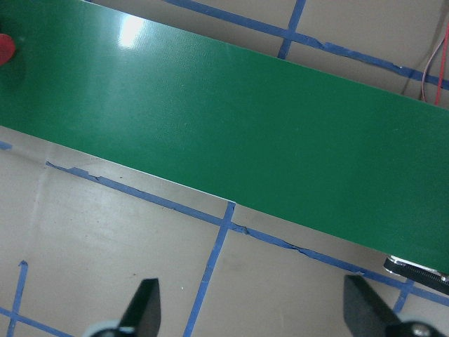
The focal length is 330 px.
Horizontally, the red button is offset from the gripper to the left.
From the lens, the red button is about 333 millimetres away.
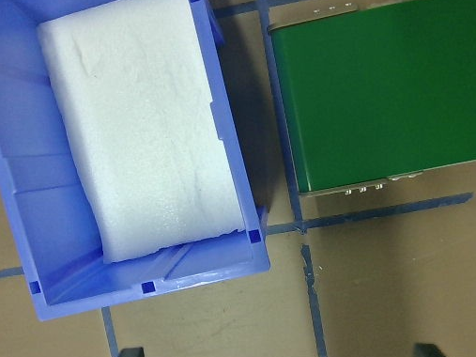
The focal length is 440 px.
Horizontally, the white foam sheet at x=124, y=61 is offset from the gripper to the left.
From the lens, the white foam sheet is about 441 millimetres away.
